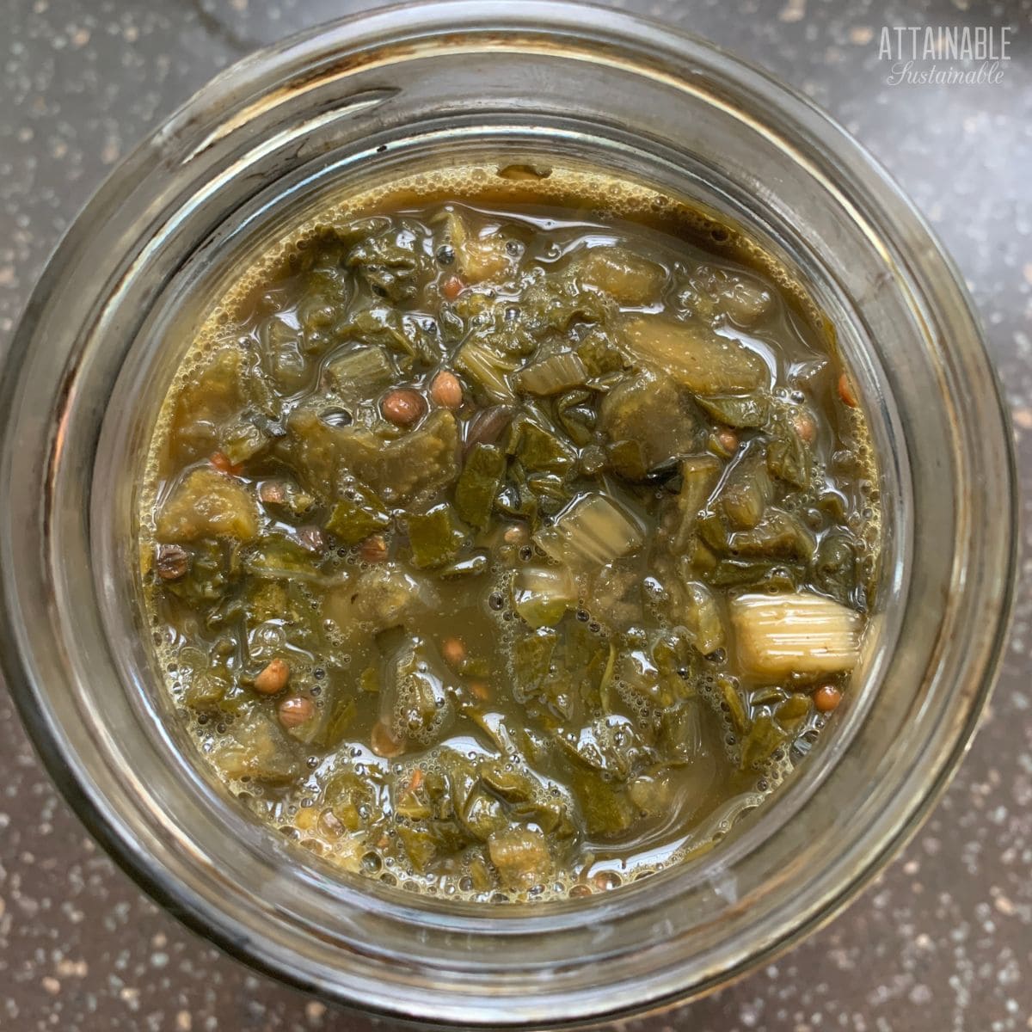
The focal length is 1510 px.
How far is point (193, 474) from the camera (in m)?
0.150
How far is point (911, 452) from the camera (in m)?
0.149
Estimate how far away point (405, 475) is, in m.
0.147
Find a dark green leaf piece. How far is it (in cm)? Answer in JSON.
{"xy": [479, 484], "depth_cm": 14.7}
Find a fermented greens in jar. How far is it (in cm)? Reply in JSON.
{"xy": [512, 536], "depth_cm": 14.9}
